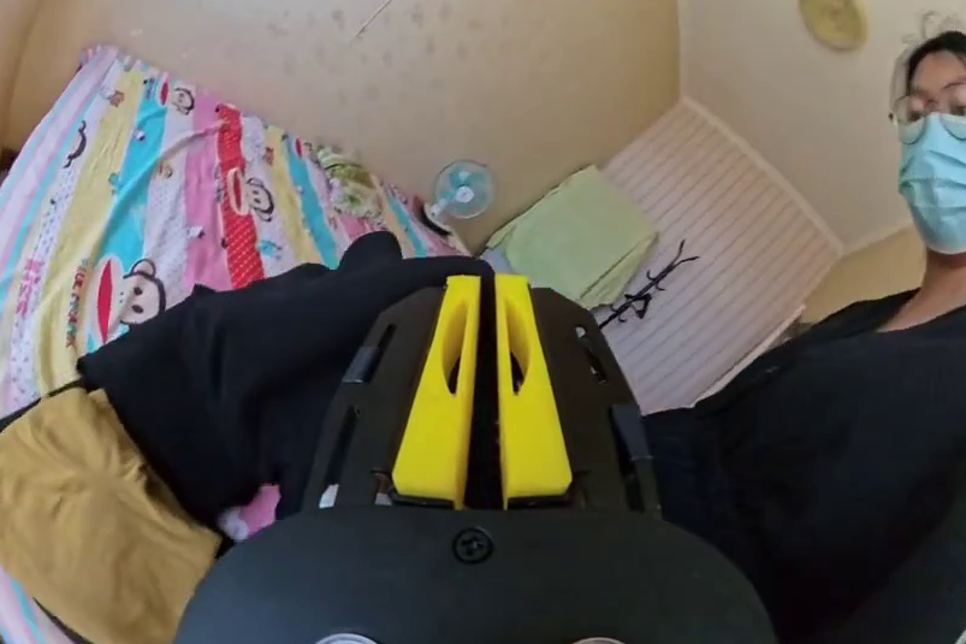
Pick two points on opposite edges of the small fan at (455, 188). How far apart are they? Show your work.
Real span ~ 33.4 cm
Endpoints: (445, 167), (470, 218)
Span in pixels = sqrt((470 - 445)**2 + (218 - 167)**2) = 57 px
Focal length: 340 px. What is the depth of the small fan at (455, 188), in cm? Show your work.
Depth = focal length * real span / span in pixels = 340 * 33.4 / 57 = 199.2 cm
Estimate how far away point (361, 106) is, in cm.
147.8
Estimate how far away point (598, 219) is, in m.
2.735
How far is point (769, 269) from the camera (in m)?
2.410
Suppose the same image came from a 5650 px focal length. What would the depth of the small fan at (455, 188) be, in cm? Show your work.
Depth = focal length * real span / span in pixels = 5650 * 33.4 / 57 = 3310.7 cm
